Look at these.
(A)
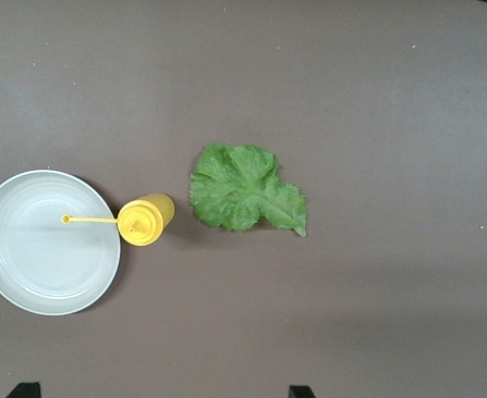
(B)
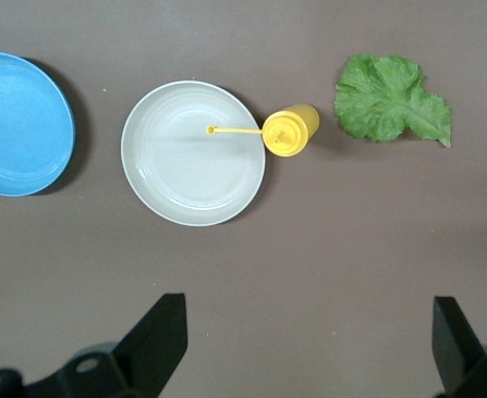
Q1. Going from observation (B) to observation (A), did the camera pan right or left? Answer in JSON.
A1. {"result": "right"}

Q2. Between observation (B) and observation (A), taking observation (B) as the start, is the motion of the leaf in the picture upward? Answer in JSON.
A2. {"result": "no"}

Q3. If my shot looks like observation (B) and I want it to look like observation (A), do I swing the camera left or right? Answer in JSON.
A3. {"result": "right"}

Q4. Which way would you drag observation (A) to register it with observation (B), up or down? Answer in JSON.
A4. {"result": "up"}

